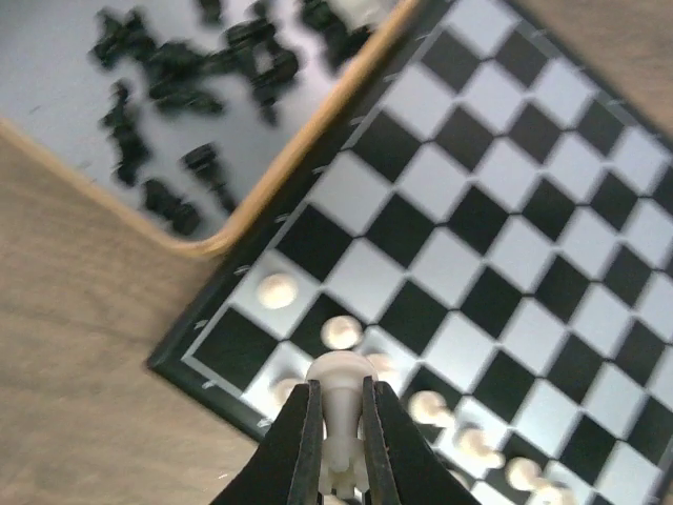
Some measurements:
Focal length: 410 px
Question: Give me the width of the cream-white pawn seen at <277, 289>, please. (in mm)
Answer: about 20 millimetres

Question: How far into the scene is the board seen at <480, 210>, counting from the camera in mm?
Answer: about 224 millimetres

Question: Estimate the distance from the camera to the cream-white pawn seen at <277, 289>. (in mm)
Answer: about 196 millimetres

